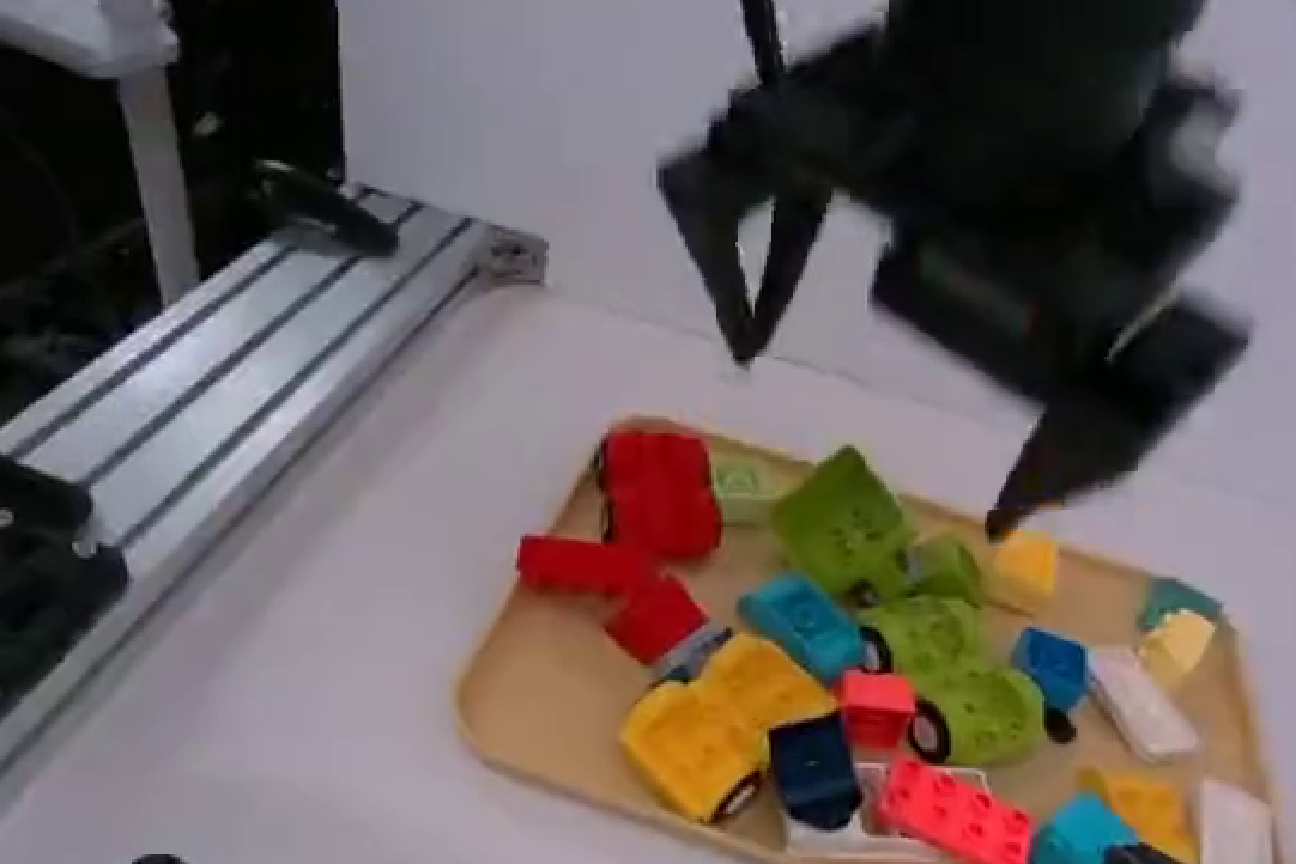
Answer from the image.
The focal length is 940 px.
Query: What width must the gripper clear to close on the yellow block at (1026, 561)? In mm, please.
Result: Something like 35 millimetres.
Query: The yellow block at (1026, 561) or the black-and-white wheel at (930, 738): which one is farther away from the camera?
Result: It's the yellow block.
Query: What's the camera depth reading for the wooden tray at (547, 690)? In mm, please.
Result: That's 438 millimetres.
